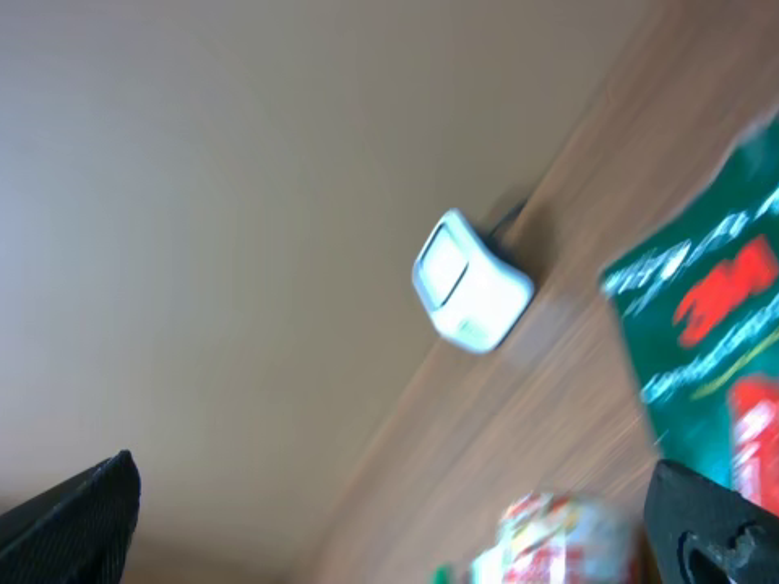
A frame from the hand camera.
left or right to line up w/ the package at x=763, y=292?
right
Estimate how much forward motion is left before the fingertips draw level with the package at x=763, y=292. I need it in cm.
14.6
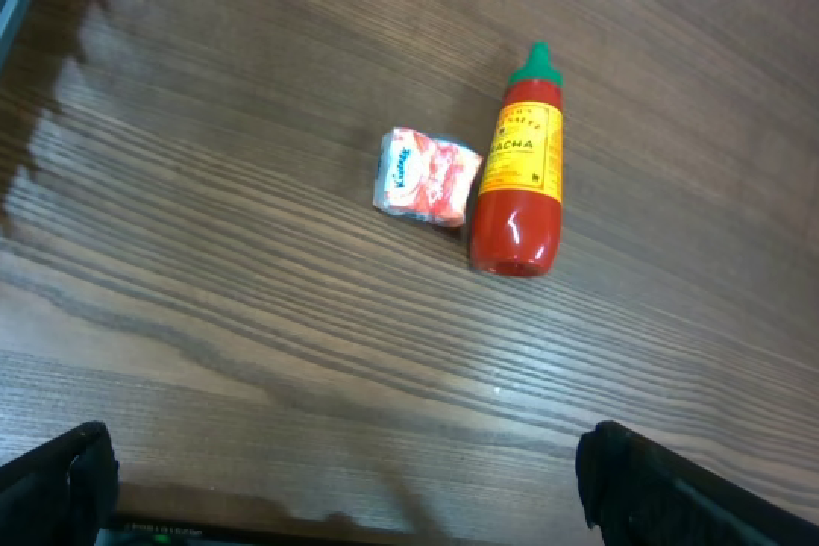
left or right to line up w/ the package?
right
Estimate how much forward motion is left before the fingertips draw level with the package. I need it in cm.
26.3
